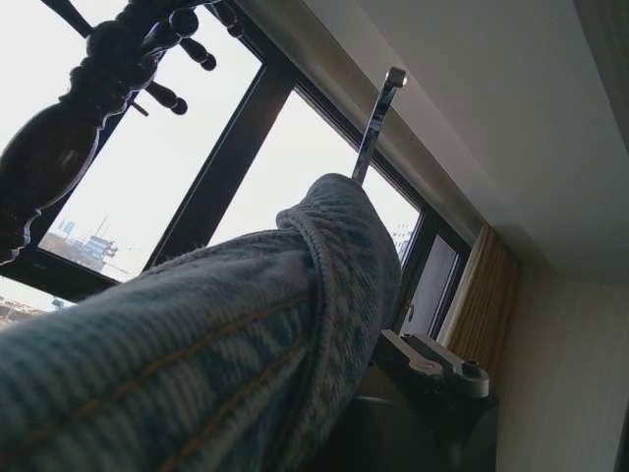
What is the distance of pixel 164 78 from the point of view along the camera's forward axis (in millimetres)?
1334
